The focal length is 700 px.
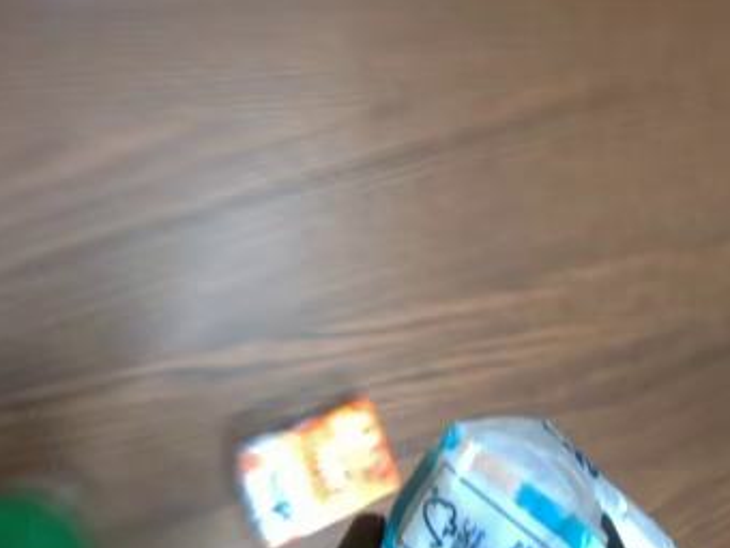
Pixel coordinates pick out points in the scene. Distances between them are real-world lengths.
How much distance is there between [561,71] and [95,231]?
0.999 feet

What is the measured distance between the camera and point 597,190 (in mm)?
460

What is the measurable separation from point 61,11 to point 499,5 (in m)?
0.256

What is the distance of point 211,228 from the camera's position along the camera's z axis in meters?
0.384

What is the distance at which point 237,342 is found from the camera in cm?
38.1

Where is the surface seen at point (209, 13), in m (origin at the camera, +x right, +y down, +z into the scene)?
(-0.084, -0.141, 0.399)

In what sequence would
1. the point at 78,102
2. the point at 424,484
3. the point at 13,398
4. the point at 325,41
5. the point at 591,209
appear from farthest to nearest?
the point at 591,209
the point at 325,41
the point at 78,102
the point at 13,398
the point at 424,484

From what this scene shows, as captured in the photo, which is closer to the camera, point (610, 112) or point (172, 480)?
point (172, 480)

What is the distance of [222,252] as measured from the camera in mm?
385

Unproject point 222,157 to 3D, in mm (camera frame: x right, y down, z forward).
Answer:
(-76, -62, 391)

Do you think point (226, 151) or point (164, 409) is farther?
point (226, 151)

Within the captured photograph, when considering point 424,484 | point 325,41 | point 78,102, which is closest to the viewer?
point 424,484

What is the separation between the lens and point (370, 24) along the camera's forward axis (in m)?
0.426

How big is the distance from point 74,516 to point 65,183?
0.538 feet

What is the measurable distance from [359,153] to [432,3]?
0.111 m

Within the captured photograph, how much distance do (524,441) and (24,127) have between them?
351mm

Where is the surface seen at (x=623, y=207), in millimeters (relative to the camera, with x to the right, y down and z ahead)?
(177, -46, 464)

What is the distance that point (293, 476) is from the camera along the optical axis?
1.152 ft

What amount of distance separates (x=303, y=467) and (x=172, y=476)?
68mm

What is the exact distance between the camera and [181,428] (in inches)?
14.48

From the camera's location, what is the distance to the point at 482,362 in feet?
1.380

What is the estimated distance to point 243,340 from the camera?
38.3cm

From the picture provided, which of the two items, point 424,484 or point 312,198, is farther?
point 312,198
